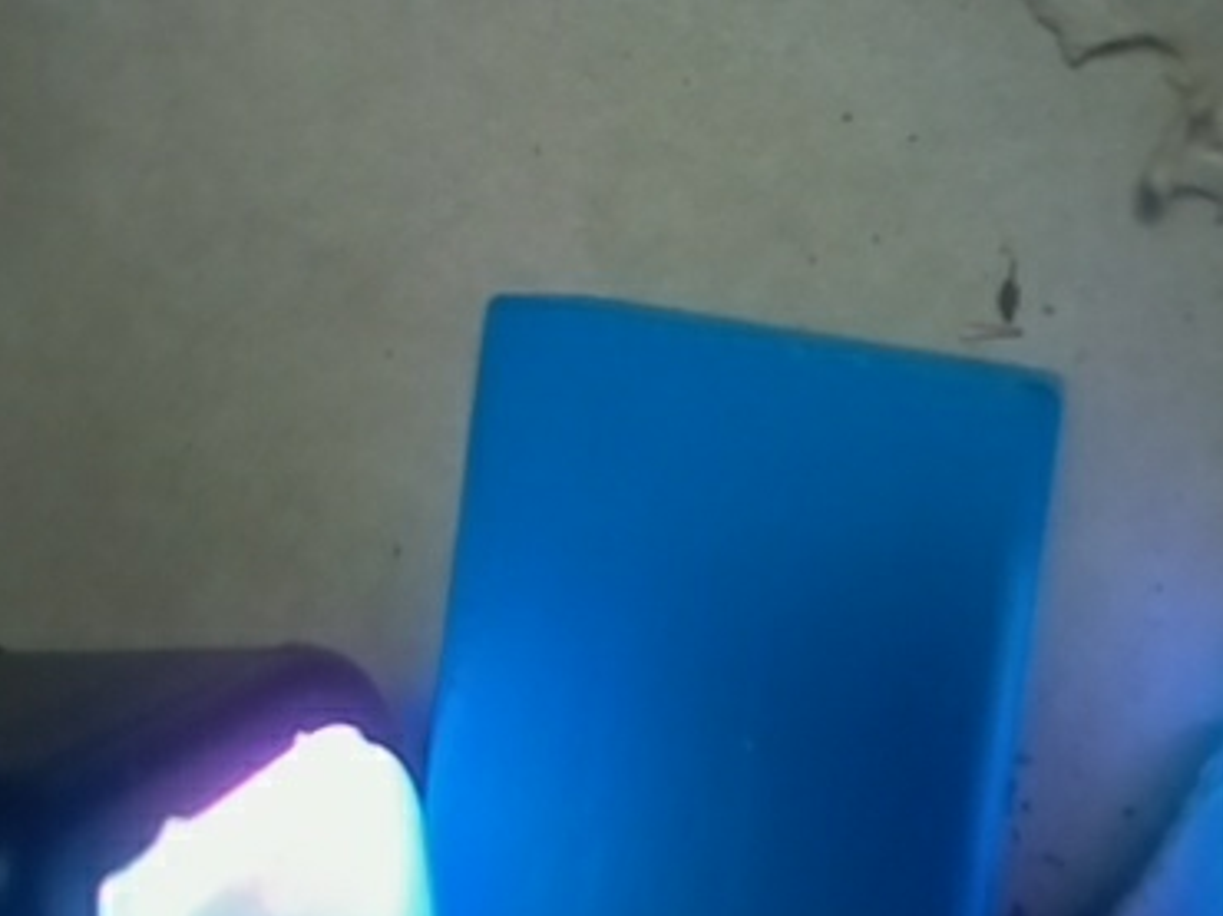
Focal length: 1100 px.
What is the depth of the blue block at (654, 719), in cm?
6.8
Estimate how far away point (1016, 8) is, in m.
0.066
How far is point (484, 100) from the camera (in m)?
0.068
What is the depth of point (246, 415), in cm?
6.8
